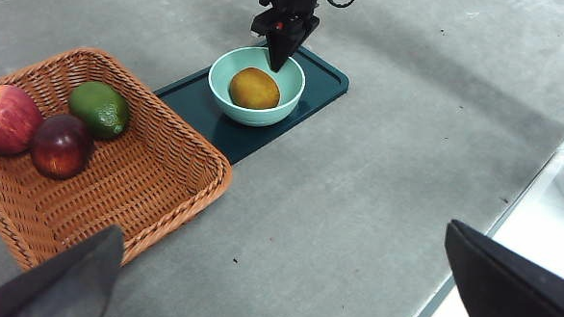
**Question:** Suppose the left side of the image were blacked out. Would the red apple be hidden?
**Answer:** Yes.

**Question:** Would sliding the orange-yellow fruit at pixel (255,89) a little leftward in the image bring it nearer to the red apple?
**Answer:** Yes.

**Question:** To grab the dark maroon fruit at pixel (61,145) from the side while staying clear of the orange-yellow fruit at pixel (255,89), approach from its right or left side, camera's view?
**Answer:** Left.

